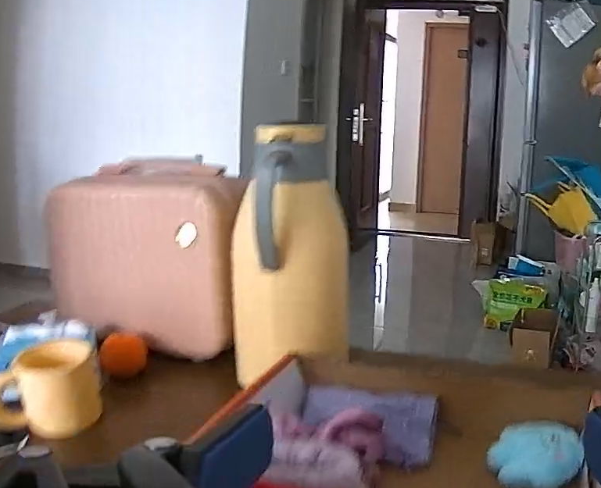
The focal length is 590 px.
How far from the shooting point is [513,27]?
14.168ft

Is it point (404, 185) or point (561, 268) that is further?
point (404, 185)

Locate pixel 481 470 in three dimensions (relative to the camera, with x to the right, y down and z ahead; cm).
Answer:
(16.6, 21.7, 50.6)

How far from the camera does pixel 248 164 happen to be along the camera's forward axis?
3.171 meters

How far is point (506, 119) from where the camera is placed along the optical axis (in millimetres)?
4497

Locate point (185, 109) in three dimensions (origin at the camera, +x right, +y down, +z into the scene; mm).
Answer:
(-653, -734, 3133)

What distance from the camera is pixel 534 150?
297.4 centimetres

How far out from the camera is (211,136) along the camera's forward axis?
10.195ft

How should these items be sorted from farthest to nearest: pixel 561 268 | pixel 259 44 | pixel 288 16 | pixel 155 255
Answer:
pixel 288 16
pixel 259 44
pixel 561 268
pixel 155 255

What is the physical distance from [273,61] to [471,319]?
1.880m

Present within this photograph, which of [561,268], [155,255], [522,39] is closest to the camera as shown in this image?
[155,255]

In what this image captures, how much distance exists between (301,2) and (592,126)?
1.970m

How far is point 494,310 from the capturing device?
277.8 centimetres

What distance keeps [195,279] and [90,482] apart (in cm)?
65.5

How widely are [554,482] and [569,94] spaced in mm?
2858

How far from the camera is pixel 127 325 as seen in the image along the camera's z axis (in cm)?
79.5

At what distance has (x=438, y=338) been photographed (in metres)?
2.886

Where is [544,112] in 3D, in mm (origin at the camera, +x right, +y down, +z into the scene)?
(1296, -733, 2914)

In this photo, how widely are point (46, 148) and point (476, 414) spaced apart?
3654 mm

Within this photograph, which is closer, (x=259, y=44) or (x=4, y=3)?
(x=259, y=44)

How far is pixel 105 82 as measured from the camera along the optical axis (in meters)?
3.305

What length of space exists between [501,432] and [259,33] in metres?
2.926

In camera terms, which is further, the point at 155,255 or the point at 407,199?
the point at 407,199
